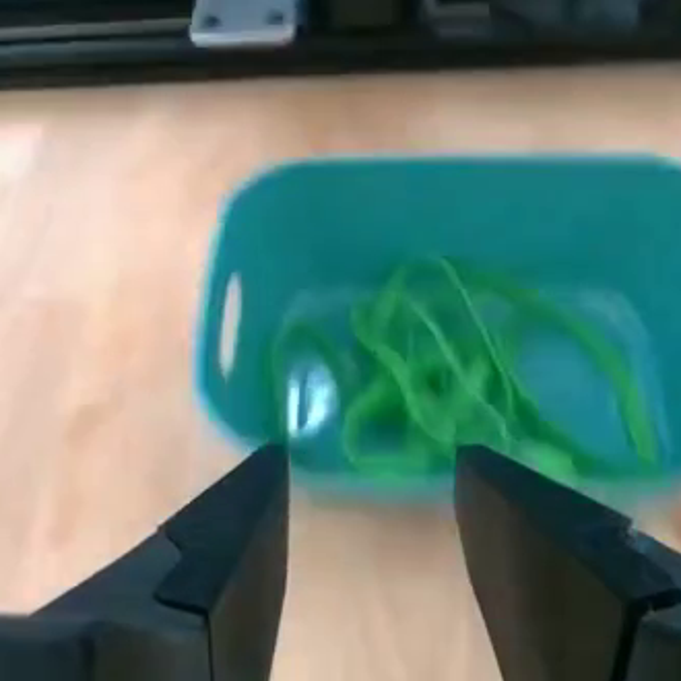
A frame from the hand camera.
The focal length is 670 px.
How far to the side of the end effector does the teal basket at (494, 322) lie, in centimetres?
right 5.4 cm
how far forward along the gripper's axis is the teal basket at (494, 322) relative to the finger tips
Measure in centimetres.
13.6 cm
